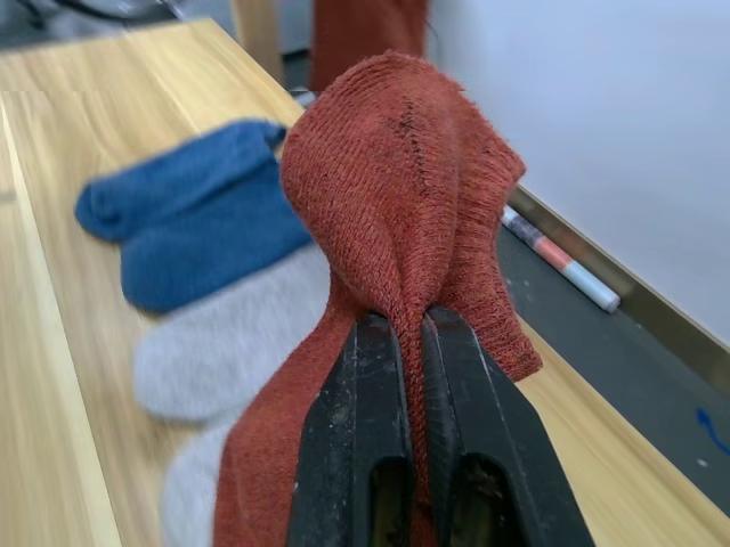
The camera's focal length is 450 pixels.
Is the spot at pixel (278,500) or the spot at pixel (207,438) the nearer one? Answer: The spot at pixel (278,500).
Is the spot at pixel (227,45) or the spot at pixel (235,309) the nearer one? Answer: The spot at pixel (235,309).
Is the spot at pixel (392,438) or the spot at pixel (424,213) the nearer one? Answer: The spot at pixel (392,438).
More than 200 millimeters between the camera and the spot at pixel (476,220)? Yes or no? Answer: No.
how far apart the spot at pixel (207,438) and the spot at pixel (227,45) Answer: 473 millimeters.
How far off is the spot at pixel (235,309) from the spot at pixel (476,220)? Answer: 196 millimeters.
